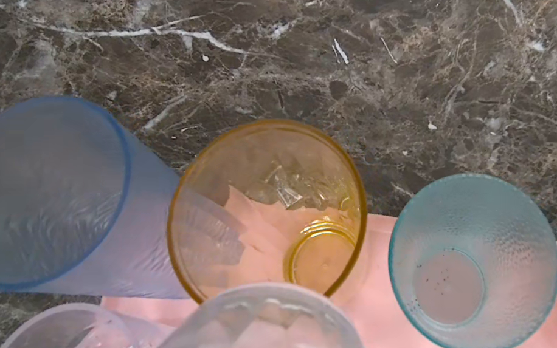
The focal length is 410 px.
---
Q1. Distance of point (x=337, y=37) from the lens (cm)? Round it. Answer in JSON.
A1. {"answer_cm": 37}

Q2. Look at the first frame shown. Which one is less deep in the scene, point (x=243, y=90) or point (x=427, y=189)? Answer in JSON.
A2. {"answer": "point (x=427, y=189)"}

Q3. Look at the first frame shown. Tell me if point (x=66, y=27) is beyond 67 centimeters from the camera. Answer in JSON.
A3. {"answer": false}

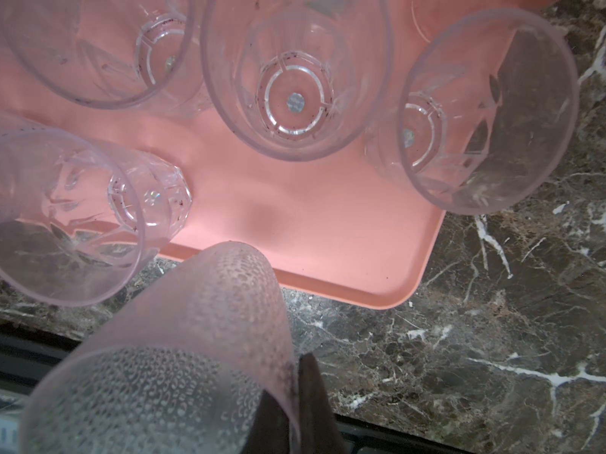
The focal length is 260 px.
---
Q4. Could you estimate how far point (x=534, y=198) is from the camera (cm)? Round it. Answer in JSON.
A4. {"answer_cm": 23}

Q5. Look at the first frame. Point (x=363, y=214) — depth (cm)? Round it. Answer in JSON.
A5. {"answer_cm": 16}

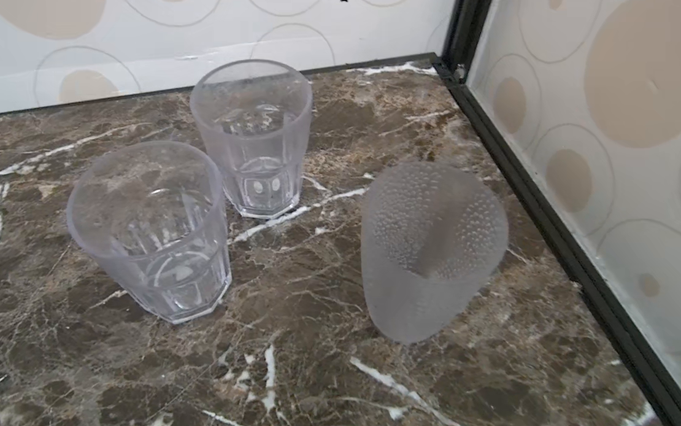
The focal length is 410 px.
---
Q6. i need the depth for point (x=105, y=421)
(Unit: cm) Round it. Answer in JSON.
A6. {"answer_cm": 24}

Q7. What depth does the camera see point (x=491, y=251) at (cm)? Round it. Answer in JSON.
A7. {"answer_cm": 21}

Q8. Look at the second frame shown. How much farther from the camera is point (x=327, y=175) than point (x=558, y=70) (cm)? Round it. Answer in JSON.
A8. {"answer_cm": 9}

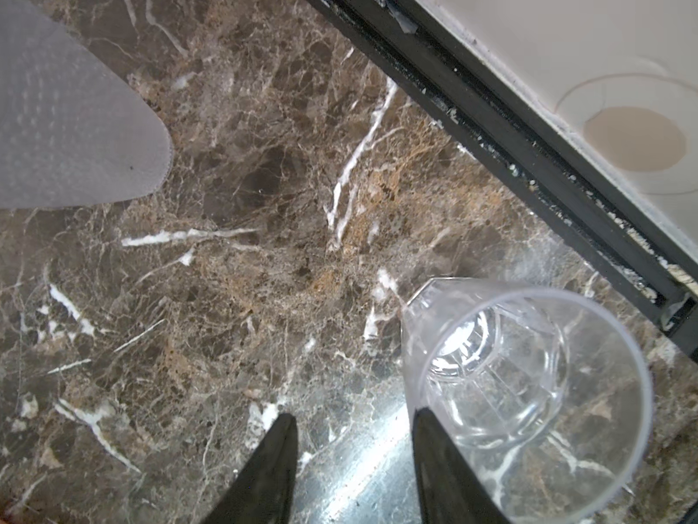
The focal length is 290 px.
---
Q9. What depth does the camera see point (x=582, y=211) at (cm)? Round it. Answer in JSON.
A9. {"answer_cm": 20}

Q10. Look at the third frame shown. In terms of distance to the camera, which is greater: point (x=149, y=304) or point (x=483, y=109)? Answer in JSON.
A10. {"answer": "point (x=483, y=109)"}

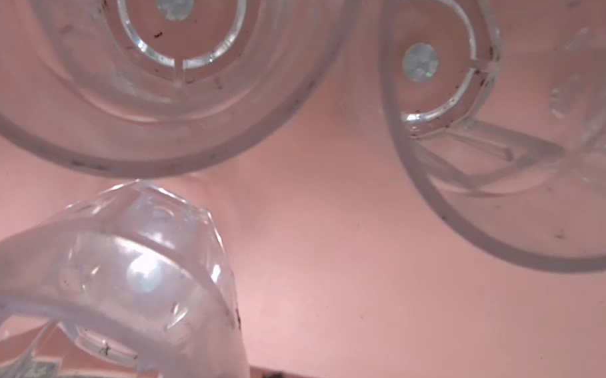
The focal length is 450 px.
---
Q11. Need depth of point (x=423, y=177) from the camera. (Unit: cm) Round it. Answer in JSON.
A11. {"answer_cm": 9}

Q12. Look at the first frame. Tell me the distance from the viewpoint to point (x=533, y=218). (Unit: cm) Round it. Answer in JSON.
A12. {"answer_cm": 17}

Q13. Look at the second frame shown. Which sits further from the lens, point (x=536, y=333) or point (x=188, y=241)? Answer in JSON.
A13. {"answer": "point (x=536, y=333)"}

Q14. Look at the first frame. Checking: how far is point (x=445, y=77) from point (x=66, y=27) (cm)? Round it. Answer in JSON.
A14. {"answer_cm": 35}

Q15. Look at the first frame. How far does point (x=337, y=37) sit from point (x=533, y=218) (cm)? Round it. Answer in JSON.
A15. {"answer_cm": 25}

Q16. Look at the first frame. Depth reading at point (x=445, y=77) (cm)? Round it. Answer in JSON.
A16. {"answer_cm": 33}

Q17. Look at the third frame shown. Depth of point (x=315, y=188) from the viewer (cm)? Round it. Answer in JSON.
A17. {"answer_cm": 36}

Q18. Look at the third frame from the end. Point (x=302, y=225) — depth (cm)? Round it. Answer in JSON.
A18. {"answer_cm": 34}

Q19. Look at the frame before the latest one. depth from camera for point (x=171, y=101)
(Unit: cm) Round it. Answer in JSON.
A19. {"answer_cm": 18}

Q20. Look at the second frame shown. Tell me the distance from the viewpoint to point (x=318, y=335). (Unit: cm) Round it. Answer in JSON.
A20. {"answer_cm": 25}

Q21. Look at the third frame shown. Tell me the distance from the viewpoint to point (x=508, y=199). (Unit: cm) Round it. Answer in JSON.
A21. {"answer_cm": 36}

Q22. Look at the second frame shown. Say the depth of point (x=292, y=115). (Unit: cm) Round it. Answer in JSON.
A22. {"answer_cm": 20}

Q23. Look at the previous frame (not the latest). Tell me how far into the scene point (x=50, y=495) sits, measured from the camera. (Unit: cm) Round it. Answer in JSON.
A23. {"answer_cm": 21}

